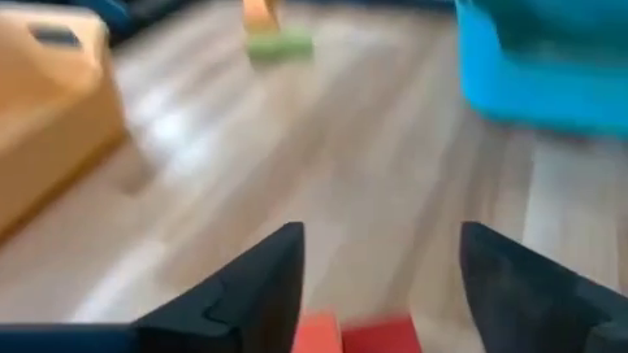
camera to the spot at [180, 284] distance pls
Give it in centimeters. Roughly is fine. Roughly 22 centimeters.
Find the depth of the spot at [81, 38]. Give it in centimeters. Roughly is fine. Around 31 centimeters.
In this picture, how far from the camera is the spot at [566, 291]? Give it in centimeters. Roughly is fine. Somewhere near 7 centimeters.
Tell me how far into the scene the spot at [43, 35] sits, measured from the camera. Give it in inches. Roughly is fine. Estimated at 13 inches.
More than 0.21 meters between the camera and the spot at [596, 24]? yes
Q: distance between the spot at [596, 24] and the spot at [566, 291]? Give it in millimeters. My estimate is 351 millimeters.
